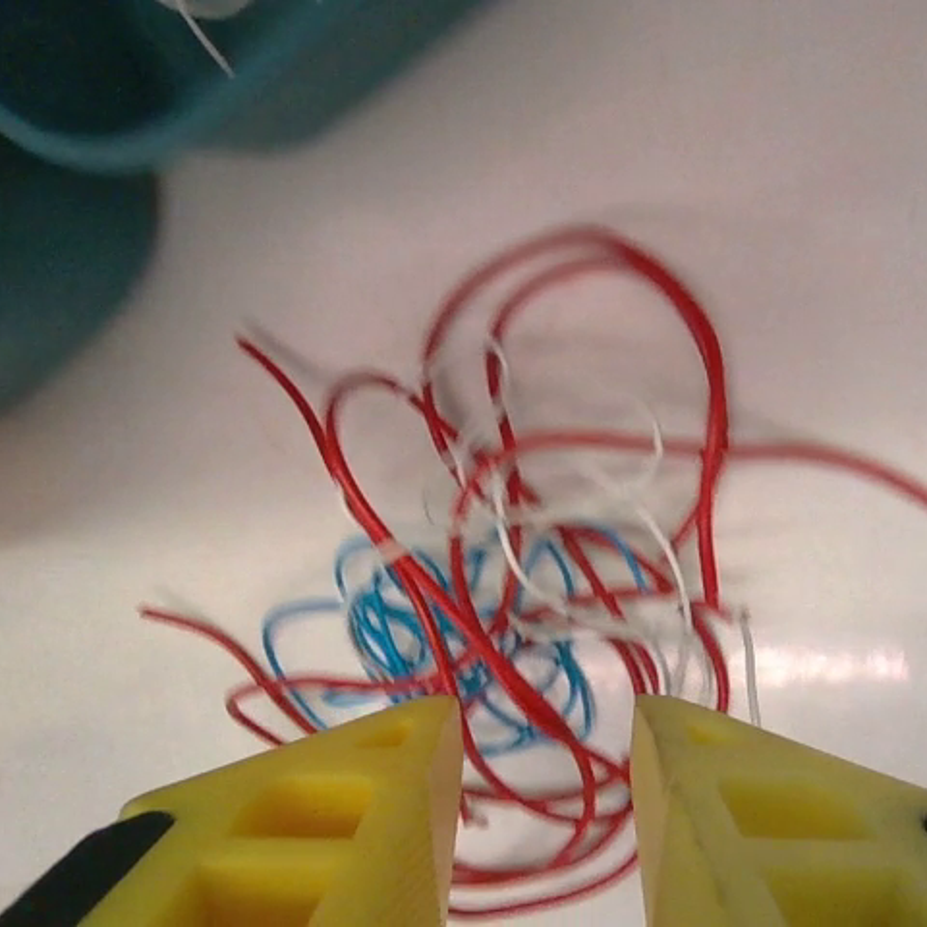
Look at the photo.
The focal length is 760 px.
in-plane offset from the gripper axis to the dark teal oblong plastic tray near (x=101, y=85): Left by 4.5 in; up by 2.8 in.
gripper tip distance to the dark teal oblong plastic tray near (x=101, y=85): 7.8 in.
